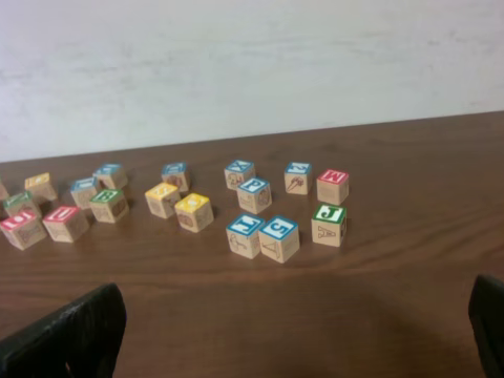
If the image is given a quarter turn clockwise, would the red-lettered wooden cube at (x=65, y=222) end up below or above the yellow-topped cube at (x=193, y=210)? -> Above
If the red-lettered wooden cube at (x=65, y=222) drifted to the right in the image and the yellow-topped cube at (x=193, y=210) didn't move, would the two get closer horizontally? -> Yes
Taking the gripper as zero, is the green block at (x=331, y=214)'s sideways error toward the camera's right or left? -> Right
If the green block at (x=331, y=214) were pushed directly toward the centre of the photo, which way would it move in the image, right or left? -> Left
